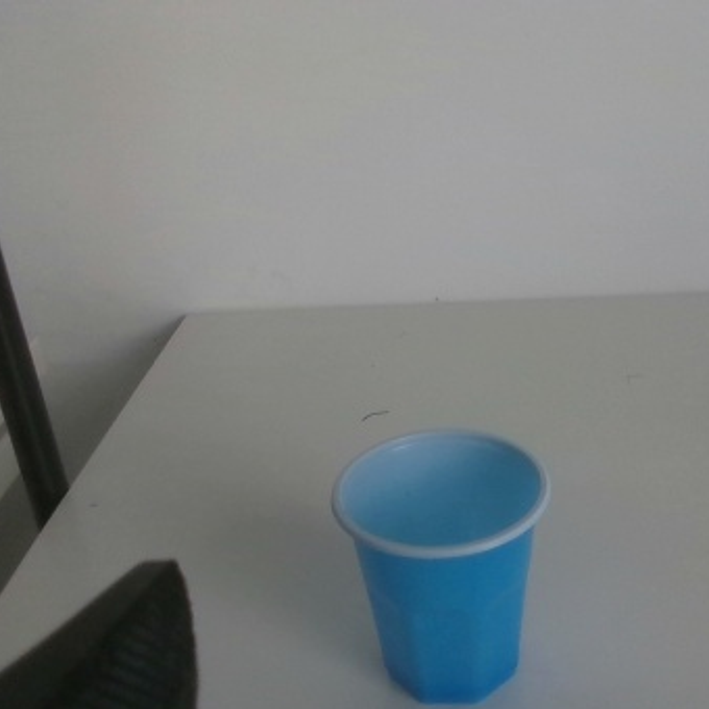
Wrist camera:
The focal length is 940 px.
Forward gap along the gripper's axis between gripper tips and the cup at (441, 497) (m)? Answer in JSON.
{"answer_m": 0.210}
